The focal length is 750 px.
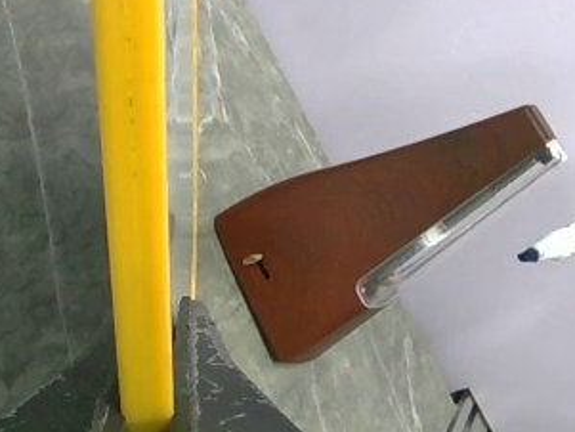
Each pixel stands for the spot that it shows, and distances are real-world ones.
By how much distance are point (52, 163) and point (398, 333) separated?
1.344 feet

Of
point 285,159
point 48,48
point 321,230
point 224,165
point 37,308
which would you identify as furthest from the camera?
point 285,159

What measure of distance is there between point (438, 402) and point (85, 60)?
44.9 cm

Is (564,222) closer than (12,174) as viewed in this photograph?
No

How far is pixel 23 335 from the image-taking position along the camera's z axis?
11.92 inches

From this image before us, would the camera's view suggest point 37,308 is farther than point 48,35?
No

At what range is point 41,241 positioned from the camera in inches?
13.31

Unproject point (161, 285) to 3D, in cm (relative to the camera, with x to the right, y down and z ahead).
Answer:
(-1.4, 0.8, 8.2)

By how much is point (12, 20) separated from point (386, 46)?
43.3cm

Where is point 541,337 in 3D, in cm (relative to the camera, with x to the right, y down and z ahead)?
(23.9, 11.6, 74.3)

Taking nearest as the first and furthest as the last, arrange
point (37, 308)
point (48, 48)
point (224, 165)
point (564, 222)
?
point (37, 308), point (48, 48), point (224, 165), point (564, 222)

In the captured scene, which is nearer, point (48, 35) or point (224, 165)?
point (48, 35)

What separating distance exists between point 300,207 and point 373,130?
32.5cm

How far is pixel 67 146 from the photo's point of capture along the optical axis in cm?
38.9

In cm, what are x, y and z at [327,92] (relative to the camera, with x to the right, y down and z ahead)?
(3.9, -12.6, 77.7)

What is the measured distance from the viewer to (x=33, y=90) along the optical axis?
0.384 m

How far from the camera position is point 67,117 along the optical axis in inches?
15.79

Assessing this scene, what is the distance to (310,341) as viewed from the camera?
463mm

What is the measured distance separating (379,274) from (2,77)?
0.238 m

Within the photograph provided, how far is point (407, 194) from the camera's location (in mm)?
441

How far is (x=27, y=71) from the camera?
0.388m

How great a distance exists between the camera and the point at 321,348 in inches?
19.21

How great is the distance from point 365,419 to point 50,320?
296 mm
